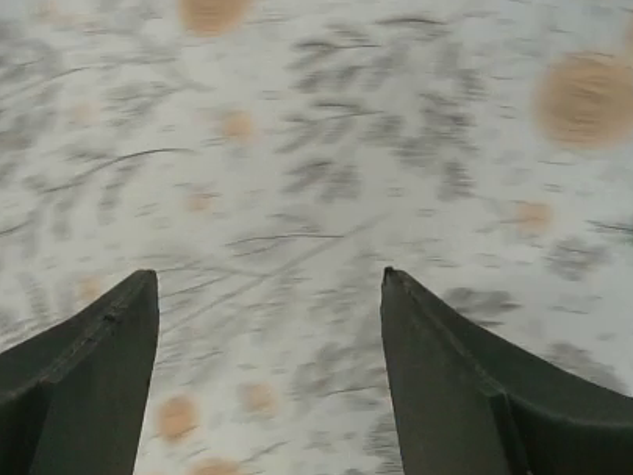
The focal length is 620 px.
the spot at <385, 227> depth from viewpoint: 27cm
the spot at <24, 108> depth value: 33cm
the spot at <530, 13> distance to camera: 26cm
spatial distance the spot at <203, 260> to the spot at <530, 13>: 18cm
